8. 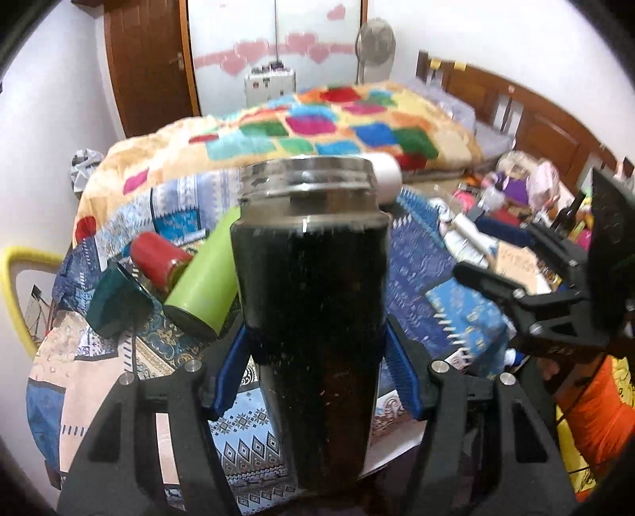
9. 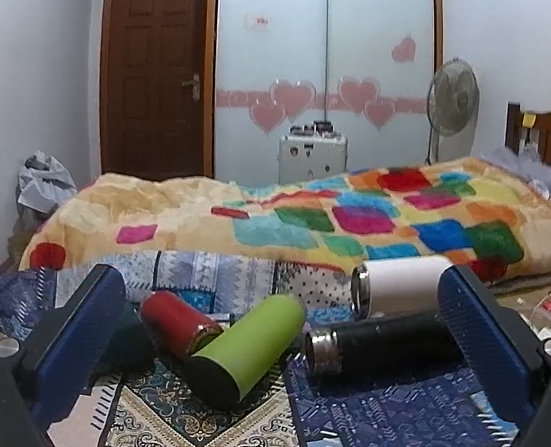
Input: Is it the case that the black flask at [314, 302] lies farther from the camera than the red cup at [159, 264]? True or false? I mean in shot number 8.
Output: False.
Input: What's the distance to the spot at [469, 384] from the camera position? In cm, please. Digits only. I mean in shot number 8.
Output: 6.7
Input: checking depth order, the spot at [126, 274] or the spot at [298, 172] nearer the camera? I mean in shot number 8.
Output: spot at [298, 172]
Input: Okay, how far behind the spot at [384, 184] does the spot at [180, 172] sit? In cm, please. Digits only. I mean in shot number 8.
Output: 14.7
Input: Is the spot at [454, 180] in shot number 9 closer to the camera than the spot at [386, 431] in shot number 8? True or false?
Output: False.
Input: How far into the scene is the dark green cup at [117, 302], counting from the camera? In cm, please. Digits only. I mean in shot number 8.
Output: 21.0
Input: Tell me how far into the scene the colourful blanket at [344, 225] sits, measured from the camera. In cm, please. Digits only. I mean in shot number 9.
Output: 94.3
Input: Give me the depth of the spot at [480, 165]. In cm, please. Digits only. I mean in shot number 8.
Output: 83.3
